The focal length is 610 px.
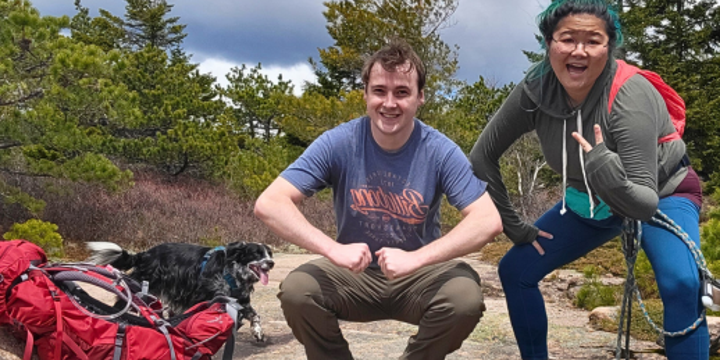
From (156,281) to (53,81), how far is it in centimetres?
476

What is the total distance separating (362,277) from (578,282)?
15.6 ft

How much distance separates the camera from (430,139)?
8.78 feet

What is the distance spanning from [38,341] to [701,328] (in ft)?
8.57

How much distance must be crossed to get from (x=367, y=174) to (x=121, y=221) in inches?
386

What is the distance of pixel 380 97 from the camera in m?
2.60

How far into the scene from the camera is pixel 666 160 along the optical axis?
2468 mm

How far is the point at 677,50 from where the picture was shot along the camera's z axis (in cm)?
2309

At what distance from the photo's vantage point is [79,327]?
2.45 m

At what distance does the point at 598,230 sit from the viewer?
275 cm

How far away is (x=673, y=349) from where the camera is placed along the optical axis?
7.69ft

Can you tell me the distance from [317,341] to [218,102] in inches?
778

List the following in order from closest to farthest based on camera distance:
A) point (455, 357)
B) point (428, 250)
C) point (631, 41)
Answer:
point (428, 250), point (631, 41), point (455, 357)

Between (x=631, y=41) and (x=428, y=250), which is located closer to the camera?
(x=428, y=250)

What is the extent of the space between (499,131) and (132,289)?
1.90 metres

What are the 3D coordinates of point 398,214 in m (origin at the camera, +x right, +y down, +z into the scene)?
(0.16, 0.15, 2.60)

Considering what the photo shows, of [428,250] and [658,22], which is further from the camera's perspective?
[658,22]

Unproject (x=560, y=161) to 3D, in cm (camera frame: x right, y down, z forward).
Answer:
(87, -8, 268)

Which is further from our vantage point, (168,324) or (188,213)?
(188,213)

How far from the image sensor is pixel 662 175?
8.23ft

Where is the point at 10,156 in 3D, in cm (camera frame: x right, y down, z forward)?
(-551, -37, 939)

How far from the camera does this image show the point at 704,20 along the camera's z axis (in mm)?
23744

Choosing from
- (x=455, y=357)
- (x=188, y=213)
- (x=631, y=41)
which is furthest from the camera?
(x=188, y=213)
